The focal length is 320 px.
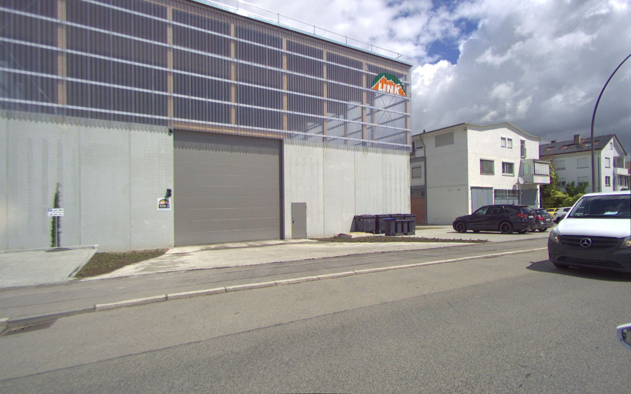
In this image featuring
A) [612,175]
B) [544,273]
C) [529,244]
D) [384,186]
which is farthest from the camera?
[612,175]

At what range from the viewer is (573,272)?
7.07 metres

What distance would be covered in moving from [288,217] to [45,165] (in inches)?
471

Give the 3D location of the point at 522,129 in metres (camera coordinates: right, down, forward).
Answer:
(23.52, -7.76, 37.25)

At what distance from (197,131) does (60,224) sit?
748 cm

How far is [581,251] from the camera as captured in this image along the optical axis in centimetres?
745

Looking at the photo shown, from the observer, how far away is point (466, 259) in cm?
896

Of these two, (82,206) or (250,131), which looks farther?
(250,131)

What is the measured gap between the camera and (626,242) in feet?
22.5

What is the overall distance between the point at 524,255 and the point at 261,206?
45.5 ft

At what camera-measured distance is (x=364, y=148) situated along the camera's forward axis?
23403mm

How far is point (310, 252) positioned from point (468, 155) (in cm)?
2753

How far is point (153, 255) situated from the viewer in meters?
12.6

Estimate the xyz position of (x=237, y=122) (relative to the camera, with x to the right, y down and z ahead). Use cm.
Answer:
(-460, -420, 1846)

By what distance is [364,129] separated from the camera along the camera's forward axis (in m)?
23.4

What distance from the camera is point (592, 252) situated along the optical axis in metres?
7.24

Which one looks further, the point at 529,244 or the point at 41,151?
the point at 41,151

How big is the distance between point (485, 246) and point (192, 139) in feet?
48.9

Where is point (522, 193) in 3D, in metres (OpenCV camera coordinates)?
(23.60, -0.61, 37.30)

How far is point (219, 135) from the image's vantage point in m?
18.3

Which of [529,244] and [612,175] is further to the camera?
[612,175]

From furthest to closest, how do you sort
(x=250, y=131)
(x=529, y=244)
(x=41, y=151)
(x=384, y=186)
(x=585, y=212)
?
(x=384, y=186)
(x=250, y=131)
(x=41, y=151)
(x=529, y=244)
(x=585, y=212)

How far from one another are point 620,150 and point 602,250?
215 feet
